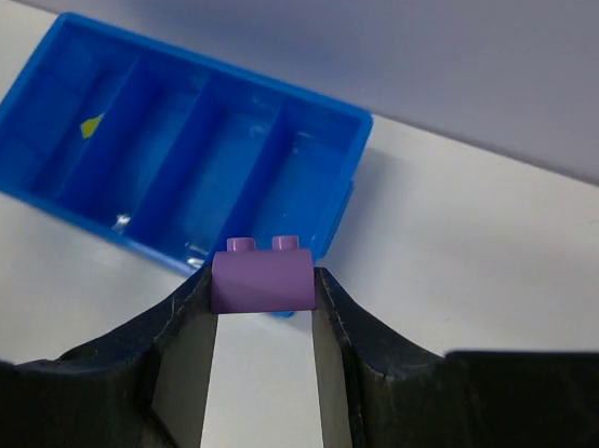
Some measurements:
The real-world width of the blue bin is close to 19.6 centimetres.
